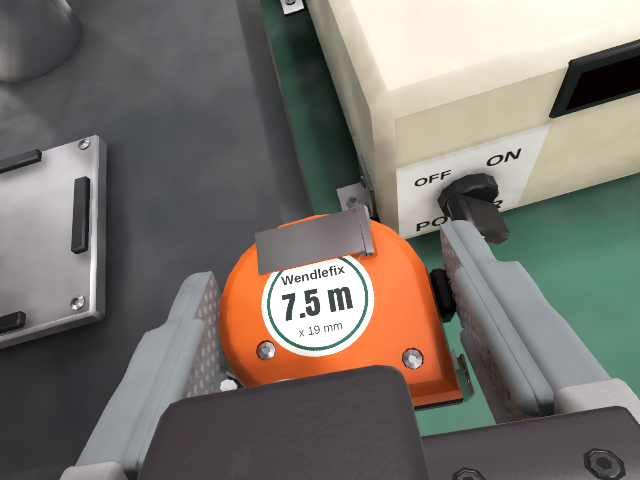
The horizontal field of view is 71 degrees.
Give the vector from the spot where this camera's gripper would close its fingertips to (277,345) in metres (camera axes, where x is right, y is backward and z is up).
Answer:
(-0.017, 0.021, -0.018)

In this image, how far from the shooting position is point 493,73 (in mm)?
178

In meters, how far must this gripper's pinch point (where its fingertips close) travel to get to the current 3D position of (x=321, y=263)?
0.014

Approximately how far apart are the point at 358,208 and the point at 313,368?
0.054 metres

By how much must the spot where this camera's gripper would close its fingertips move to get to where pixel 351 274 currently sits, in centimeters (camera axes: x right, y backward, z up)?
(0.6, 1.5, 0.3)

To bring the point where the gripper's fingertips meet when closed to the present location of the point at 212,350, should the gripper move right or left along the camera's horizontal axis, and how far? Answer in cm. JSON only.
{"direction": "left", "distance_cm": 3.7}

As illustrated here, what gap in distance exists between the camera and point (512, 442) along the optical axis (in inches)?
2.55

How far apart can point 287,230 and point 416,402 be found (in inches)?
2.68

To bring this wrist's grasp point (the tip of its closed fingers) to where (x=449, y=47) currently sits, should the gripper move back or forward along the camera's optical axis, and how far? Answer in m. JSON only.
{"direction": "forward", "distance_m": 0.026}

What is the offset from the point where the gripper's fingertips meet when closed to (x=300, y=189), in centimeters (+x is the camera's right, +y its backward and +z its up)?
(-1.6, -10.8, 4.5)

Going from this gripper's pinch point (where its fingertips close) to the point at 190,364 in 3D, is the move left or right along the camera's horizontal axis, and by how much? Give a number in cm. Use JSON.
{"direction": "left", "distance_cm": 3.8}

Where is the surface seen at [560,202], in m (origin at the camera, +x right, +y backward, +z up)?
(0.153, -0.283, 0.024)

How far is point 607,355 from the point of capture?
240mm

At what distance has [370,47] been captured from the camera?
192 mm

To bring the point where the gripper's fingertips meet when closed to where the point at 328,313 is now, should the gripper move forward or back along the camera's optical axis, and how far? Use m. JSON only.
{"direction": "back", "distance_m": 0.019}

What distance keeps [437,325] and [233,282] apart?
6.7 centimetres

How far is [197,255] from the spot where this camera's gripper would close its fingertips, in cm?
11.2

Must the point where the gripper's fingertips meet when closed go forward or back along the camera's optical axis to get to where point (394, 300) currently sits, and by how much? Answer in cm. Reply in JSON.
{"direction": "back", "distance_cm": 2.1}

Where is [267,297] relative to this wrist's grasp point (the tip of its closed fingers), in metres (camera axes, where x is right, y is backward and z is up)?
(-0.021, 0.013, -0.004)

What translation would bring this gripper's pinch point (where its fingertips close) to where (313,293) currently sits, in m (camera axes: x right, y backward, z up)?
(-0.006, 0.016, -0.003)
